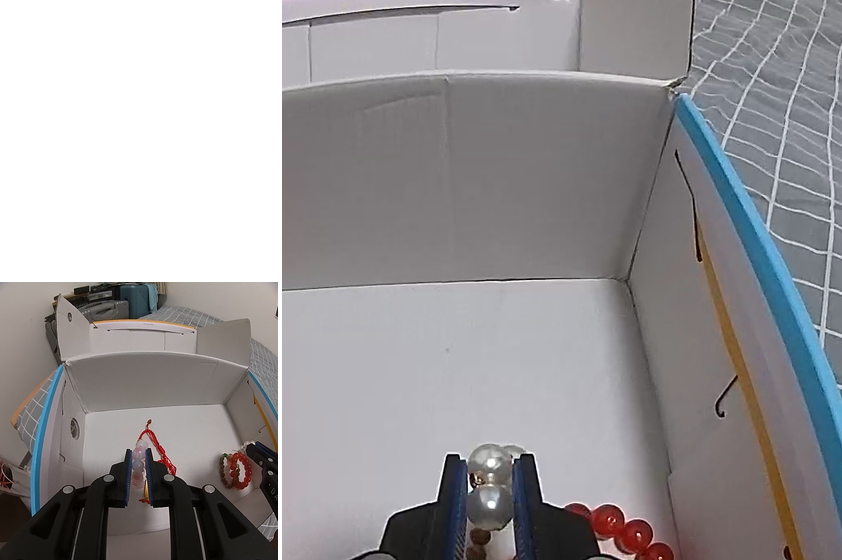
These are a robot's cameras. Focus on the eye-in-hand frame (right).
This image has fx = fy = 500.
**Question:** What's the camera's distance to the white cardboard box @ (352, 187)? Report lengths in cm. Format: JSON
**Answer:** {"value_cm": 20.8}

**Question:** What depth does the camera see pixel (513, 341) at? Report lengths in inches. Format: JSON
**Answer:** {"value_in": 9.6}

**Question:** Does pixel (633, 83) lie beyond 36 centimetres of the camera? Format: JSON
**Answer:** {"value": false}

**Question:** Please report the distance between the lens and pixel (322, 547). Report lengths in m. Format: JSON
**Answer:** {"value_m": 0.166}

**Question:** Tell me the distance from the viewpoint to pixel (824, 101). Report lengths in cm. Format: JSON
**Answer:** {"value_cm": 52.5}

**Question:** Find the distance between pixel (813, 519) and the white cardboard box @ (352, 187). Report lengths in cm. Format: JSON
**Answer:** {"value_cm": 21.4}

